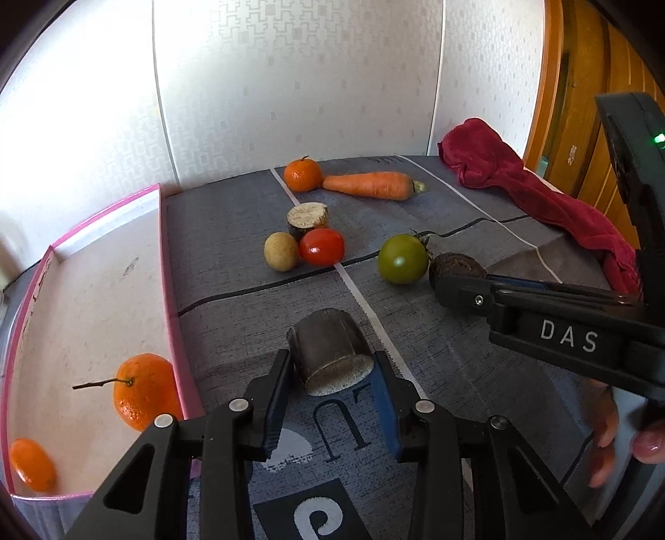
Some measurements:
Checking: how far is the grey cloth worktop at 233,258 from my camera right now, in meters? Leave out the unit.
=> 0.182
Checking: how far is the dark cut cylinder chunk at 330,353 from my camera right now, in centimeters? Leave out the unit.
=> 9.8
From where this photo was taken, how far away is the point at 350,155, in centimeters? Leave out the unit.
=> 33.2
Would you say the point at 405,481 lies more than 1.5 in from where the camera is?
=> yes
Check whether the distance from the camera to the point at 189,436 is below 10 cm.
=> yes
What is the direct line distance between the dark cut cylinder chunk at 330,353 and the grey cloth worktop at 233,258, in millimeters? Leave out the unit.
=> 121
